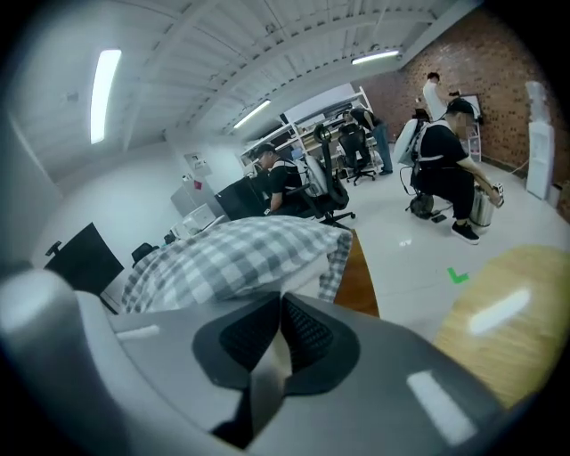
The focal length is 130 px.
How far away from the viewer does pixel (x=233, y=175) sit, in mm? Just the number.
3221
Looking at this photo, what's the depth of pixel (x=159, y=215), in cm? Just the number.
168.4
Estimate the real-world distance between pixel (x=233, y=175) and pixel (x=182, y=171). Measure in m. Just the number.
1.315
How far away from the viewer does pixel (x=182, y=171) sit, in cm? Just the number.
209.1
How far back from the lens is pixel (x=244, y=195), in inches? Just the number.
65.2
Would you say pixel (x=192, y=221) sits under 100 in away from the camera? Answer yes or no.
yes
